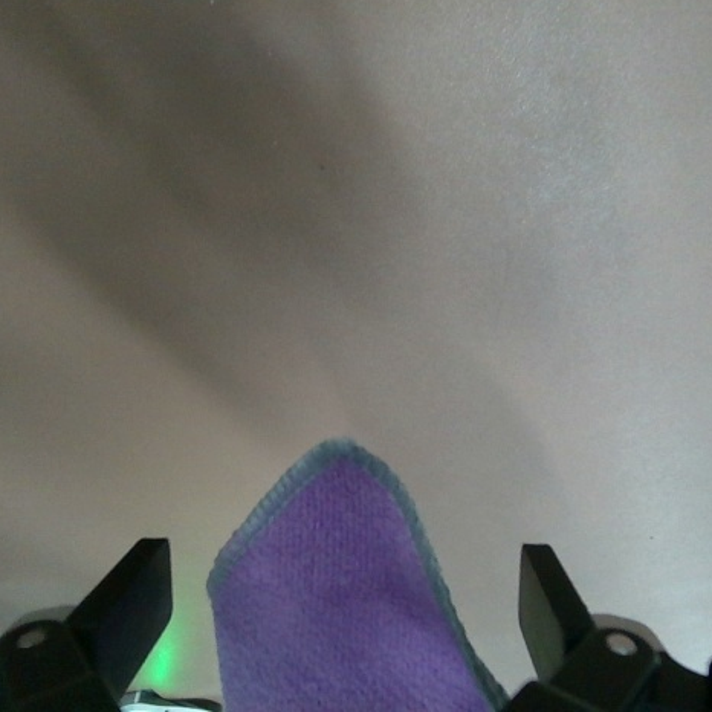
For the TCP to aim directly at the towel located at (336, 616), the required in-plane correction is 0.1 cm to the left and 0.3 cm down.
